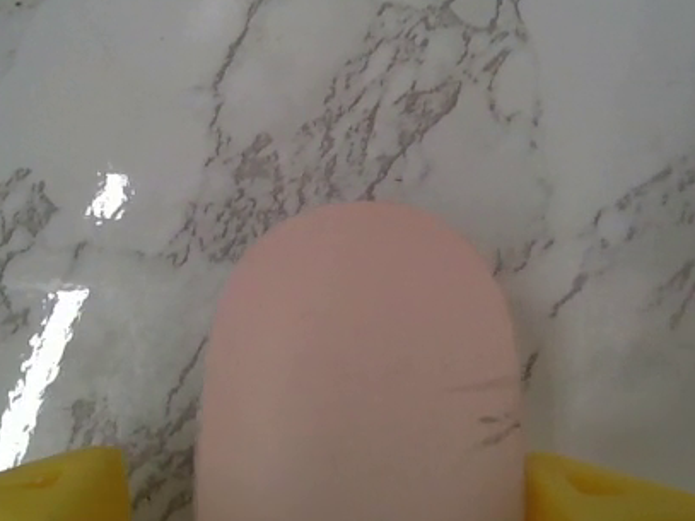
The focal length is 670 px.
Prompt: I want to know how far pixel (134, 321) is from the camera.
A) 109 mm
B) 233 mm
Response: A

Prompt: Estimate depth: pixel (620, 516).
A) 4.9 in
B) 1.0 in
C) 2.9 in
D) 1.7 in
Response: C

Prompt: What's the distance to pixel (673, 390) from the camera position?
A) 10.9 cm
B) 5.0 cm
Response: A

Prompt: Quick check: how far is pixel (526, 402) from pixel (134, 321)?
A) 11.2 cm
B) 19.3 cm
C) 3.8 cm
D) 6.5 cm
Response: D

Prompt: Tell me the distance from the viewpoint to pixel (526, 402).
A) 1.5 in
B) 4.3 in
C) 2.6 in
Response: B

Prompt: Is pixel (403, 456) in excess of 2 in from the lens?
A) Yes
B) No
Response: A

